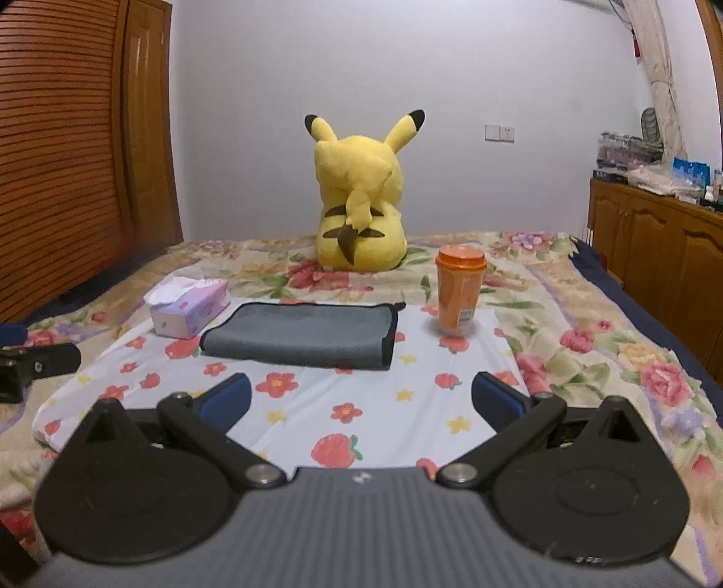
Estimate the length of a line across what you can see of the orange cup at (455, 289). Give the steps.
Actual size ≈ 6.6 cm
Opposite edges: (438, 289), (480, 289)
Apparent size = 480 - 438 = 42 px
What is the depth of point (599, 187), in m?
1.459
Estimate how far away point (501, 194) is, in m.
1.692
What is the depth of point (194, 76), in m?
1.559
